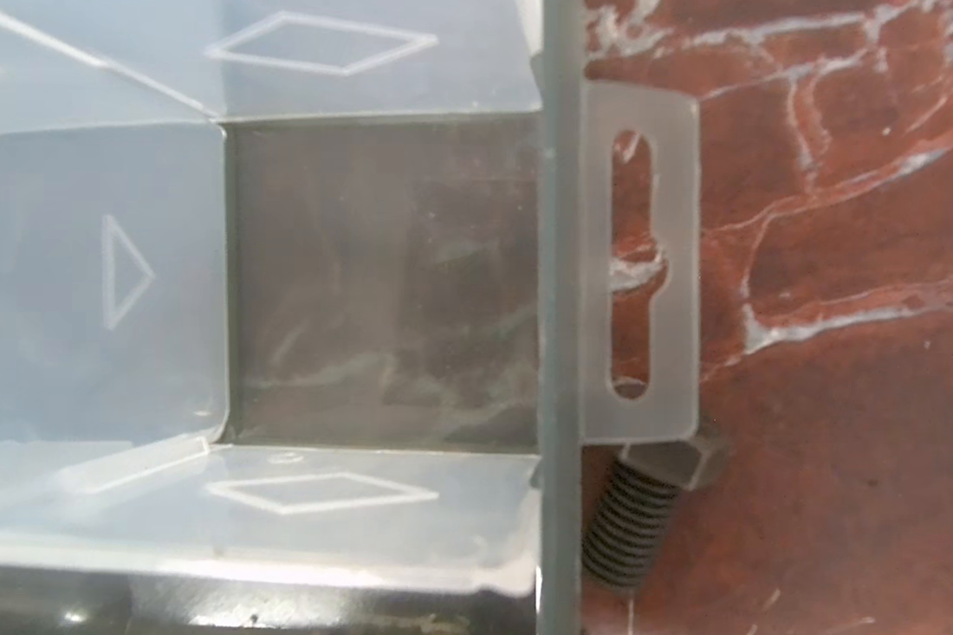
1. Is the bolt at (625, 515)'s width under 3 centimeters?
yes
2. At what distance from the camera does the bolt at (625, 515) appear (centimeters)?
approximately 11.6 centimeters
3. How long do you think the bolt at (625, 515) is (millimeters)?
approximately 32 millimeters
